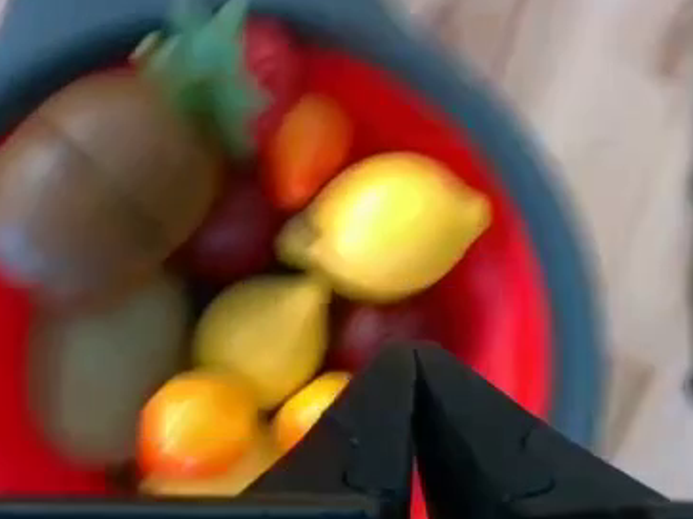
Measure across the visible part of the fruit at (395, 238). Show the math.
Real size ≈ 4.5 cm
Endpoints: (328, 181), (440, 277)
Size in pixels = √((440 - 328)² + (277 - 181)²) = 148 px
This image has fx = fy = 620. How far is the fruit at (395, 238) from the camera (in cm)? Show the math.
Distance from the camera = focal length · real size / size in pixels = 620 · 4.5 / 148 = 18.9 cm
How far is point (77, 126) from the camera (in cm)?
15.7
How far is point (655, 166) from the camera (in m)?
0.285
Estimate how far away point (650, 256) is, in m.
0.283
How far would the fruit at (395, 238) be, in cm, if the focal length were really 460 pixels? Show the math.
Distance from the camera = focal length · real size / size in pixels = 460 · 4.5 / 148 = 14.0 cm
